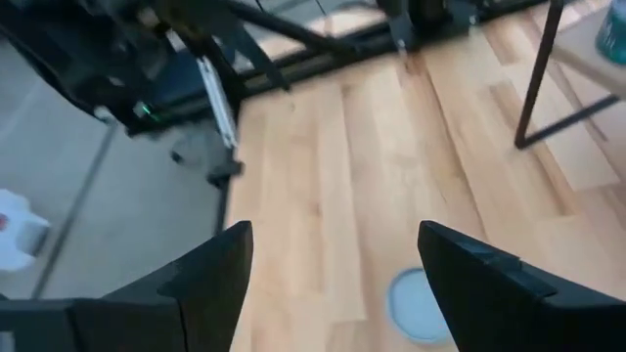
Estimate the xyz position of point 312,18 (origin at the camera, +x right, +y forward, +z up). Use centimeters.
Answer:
(0.7, 67.7, 34.2)

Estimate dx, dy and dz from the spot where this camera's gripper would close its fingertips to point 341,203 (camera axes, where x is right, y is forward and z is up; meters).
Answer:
(0.033, 0.312, -0.016)

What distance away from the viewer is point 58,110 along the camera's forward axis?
2.961m

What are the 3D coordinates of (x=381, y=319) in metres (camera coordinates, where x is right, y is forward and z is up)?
(0.076, 0.331, -0.149)

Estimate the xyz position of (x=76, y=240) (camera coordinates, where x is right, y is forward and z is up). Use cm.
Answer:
(-140.3, 189.2, -37.8)

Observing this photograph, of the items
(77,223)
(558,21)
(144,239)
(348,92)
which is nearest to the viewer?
(558,21)

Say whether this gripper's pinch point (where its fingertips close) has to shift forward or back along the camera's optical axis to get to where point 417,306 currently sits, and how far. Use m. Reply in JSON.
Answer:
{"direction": "forward", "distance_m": 0.169}

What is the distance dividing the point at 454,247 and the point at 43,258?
99.92 inches

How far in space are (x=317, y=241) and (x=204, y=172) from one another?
1.514m

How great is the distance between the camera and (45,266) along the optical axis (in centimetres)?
188.6

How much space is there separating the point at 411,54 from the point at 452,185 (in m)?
0.254

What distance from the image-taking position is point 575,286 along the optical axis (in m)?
0.063

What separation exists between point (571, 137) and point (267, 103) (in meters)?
0.451

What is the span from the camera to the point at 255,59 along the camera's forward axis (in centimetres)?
18.8

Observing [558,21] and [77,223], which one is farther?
[77,223]

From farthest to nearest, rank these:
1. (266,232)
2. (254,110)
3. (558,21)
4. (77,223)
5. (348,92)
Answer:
(77,223) > (254,110) > (348,92) > (266,232) > (558,21)

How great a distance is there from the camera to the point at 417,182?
39.8 cm

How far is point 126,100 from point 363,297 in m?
0.591

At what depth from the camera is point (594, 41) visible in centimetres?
24.1

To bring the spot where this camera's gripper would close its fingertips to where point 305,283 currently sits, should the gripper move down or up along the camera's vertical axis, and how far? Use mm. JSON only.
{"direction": "down", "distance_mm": 109}

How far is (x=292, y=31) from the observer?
0.504 m

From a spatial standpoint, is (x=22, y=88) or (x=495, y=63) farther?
(x=22, y=88)

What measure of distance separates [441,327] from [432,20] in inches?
17.64

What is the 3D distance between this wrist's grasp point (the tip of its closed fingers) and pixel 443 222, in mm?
291

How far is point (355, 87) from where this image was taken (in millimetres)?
525

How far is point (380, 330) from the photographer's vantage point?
326 mm
